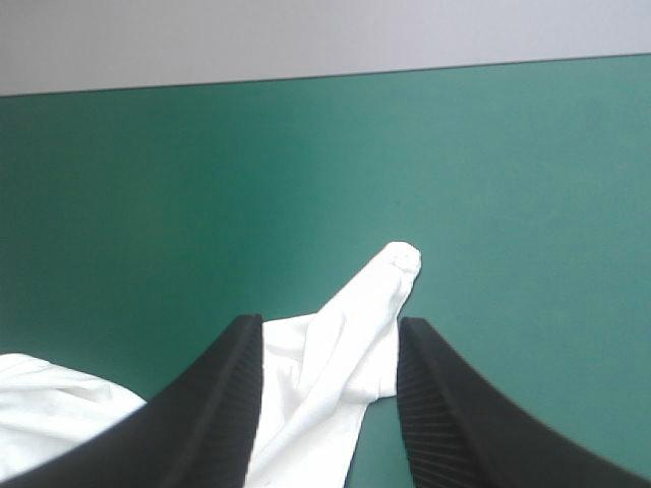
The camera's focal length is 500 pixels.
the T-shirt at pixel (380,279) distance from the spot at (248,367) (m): 0.32
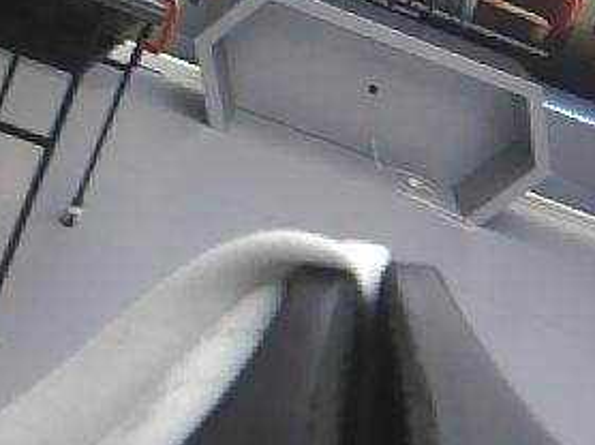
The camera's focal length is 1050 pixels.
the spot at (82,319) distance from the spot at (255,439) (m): 3.11
